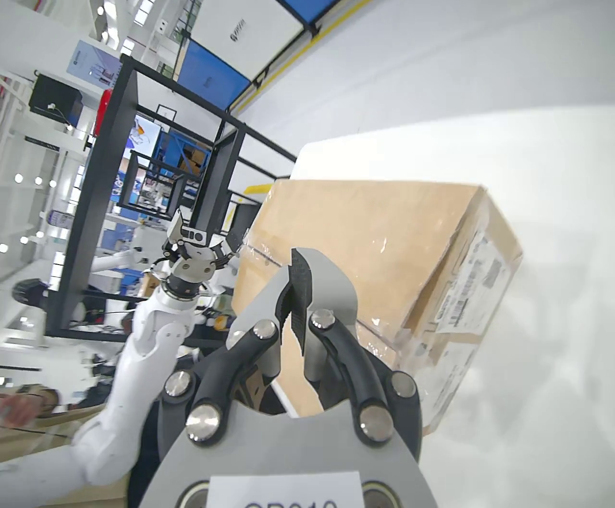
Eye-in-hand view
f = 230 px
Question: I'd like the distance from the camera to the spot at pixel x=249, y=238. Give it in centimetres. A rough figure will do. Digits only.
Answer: 41

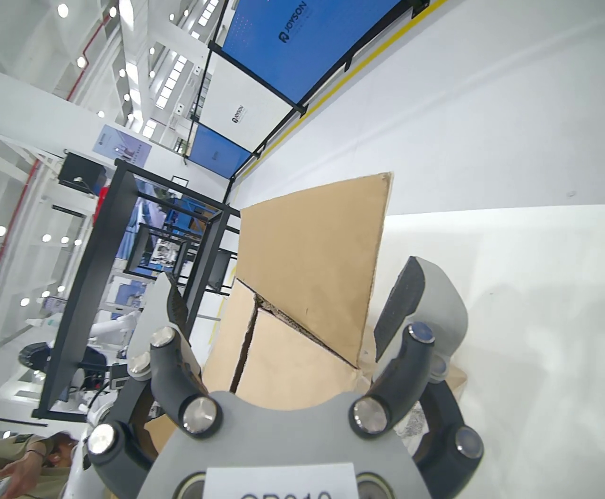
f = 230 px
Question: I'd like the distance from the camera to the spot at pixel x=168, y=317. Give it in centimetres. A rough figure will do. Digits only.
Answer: 9

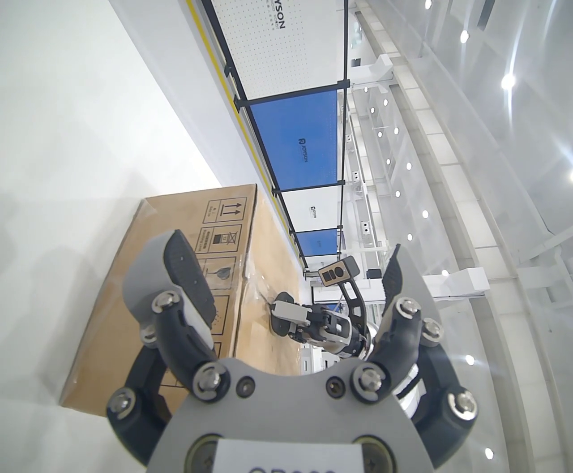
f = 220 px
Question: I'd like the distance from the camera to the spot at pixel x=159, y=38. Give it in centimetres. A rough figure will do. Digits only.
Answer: 109

